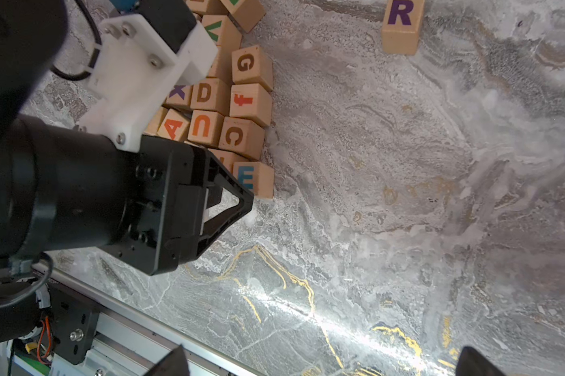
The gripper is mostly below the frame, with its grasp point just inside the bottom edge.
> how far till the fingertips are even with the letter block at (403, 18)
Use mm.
202 millimetres
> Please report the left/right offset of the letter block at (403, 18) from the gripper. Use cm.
Right: 6.8 centimetres
